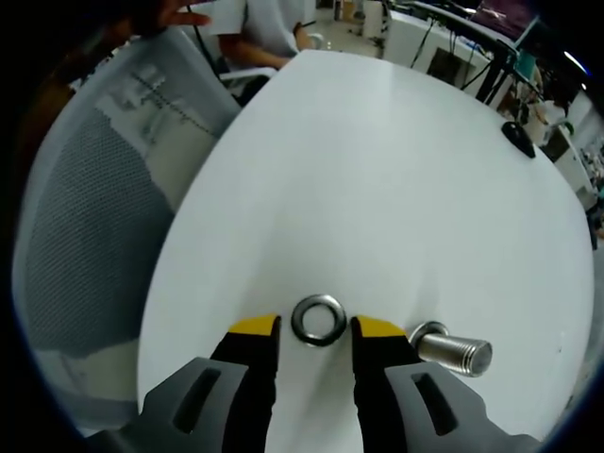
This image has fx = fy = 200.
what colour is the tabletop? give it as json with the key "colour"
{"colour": "white"}
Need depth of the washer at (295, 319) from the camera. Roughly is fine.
around 12 centimetres
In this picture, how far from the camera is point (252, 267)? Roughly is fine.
around 14 centimetres
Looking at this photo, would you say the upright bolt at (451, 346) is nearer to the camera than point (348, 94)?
yes
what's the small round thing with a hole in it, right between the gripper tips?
it's a shiny metal ring that looks like a washer.
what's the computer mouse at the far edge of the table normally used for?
it's used to move the pointer and click on things on a computer screen.
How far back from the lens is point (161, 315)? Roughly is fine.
around 12 centimetres
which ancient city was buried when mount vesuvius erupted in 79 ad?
pompeii was buried by the eruption, along with nearby towns like herculaneum.
